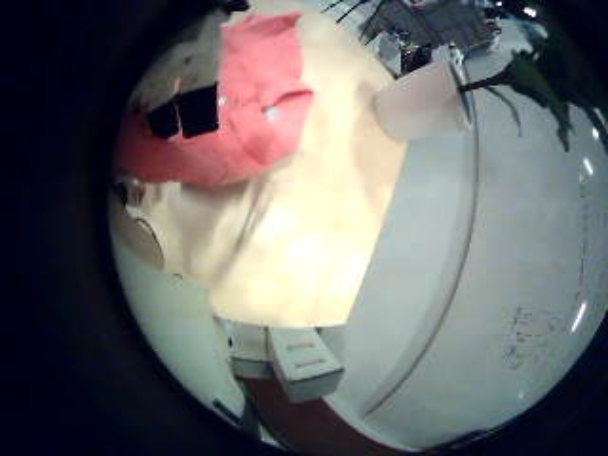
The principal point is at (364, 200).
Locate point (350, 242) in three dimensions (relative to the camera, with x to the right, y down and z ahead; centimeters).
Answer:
(-3.3, 9.7, 32.2)

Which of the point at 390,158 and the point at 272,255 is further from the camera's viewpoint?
the point at 390,158

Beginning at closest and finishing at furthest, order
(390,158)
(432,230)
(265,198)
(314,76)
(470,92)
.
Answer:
(265,198)
(314,76)
(390,158)
(432,230)
(470,92)

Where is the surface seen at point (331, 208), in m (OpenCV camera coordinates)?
(-0.068, 0.015, 0.286)

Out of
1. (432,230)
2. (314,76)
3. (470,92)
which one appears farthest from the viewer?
(470,92)

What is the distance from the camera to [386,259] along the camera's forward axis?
2.793 feet

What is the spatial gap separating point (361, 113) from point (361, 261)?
0.38m

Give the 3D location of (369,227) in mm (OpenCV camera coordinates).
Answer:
(13, 67, 358)

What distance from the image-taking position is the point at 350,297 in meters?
0.33

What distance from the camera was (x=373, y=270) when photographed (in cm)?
88.1

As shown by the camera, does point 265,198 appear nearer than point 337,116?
Yes

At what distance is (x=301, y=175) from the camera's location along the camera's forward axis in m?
0.24

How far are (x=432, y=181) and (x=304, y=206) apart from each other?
2.633 ft

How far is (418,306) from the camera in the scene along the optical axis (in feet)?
1.97

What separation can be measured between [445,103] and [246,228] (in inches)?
16.60

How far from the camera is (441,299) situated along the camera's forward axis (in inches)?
21.58

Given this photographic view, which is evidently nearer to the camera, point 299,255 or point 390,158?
point 299,255

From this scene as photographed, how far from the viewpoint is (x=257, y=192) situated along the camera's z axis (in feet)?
0.64

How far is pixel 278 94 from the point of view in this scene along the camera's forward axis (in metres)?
0.17

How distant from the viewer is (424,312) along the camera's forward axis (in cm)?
56.9

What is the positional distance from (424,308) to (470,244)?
395 mm

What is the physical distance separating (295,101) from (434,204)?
2.631 ft

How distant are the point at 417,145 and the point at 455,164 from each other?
0.37m
